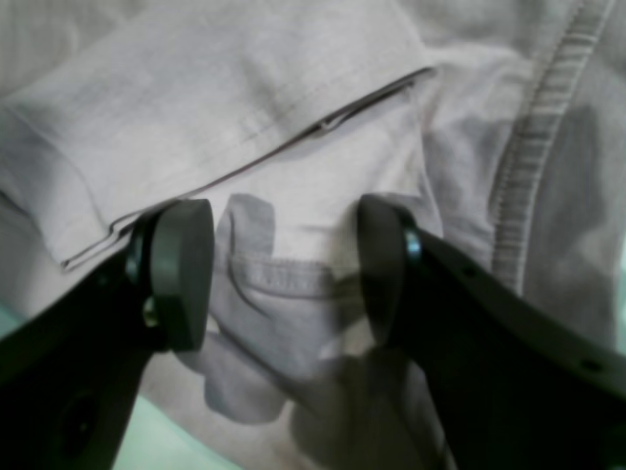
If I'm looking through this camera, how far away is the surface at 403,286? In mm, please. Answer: 87 mm
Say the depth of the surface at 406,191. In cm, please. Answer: 12.0 cm
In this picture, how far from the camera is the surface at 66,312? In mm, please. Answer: 64 mm
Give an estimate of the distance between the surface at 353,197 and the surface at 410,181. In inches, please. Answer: 0.8 in
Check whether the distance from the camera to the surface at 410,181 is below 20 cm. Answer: Yes
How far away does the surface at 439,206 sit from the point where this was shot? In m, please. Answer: 0.120 m
